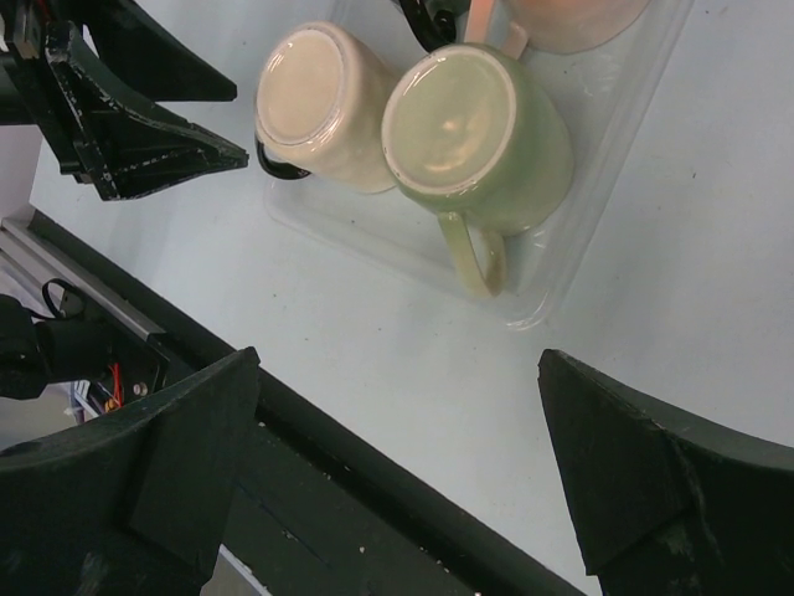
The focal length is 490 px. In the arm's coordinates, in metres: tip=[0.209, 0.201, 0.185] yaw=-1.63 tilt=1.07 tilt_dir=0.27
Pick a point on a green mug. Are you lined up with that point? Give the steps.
Green mug: at (478, 149)
Going straight down, the gripper lands at: (545, 348)
Offset right in the image ≈ -0.004 m
Offset up in the image ≈ 0.093 m
Image right, in the arm's axes = (cos(yaw), sin(yaw)) = (cos(-1.63), sin(-1.63)) = (-0.059, -0.998)
Image up, in the arm's axes = (-sin(yaw), cos(yaw)) = (0.998, -0.059)
Move = offset right × image right + offset up × image up = -0.004 × (-0.059, -0.998) + 0.093 × (0.998, -0.059) = (0.093, -0.001) m
Goal = tip + move = (0.209, 0.201) + (0.093, -0.001) = (0.302, 0.200) m
Distance to move = √(0.093² + (-0.001)²) = 0.093 m
Lined up (within 0.02 m)? 0.093 ≥ 0.02, so no
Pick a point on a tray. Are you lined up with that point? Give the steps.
Tray: at (602, 87)
Going straight down, the gripper lands at: (545, 348)
Offset right in the image ≈ 0.040 m
Offset up in the image ≈ 0.150 m
Image right, in the arm's axes = (cos(yaw), sin(yaw)) = (cos(-1.63), sin(-1.63)) = (-0.059, -0.998)
Image up, in the arm's axes = (-sin(yaw), cos(yaw)) = (0.998, -0.059)
Move = offset right × image right + offset up × image up = 0.040 × (-0.059, -0.998) + 0.150 × (0.998, -0.059) = (0.147, -0.049) m
Goal = tip + move = (0.209, 0.201) + (0.147, -0.049) = (0.356, 0.152) m
Distance to move = √(0.147² + (-0.049)²) = 0.155 m
Lined up (within 0.02 m)? 0.155 ≥ 0.02, so no
